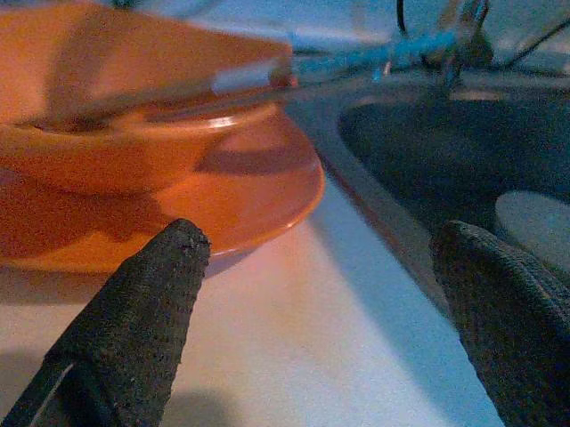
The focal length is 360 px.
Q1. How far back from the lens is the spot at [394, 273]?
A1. 18.2 cm.

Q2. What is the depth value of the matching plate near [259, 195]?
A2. 19.7 cm.

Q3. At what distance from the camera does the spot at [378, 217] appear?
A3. 21.2 cm.

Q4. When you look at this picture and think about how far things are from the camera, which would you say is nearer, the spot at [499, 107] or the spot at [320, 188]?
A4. The spot at [320, 188].

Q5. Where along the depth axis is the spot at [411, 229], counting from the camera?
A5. 21.0 cm.

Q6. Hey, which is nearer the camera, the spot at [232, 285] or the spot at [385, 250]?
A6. The spot at [232, 285].

